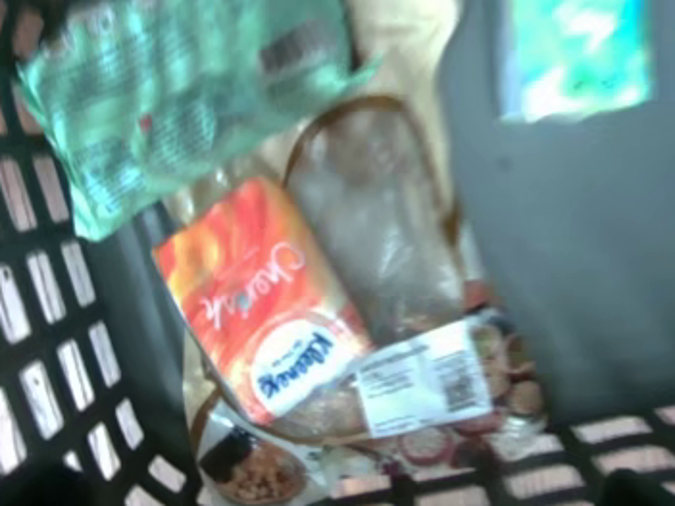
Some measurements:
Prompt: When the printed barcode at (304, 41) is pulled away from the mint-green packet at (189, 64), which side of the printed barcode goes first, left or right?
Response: right

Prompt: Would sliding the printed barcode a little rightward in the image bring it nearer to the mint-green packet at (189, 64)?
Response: no

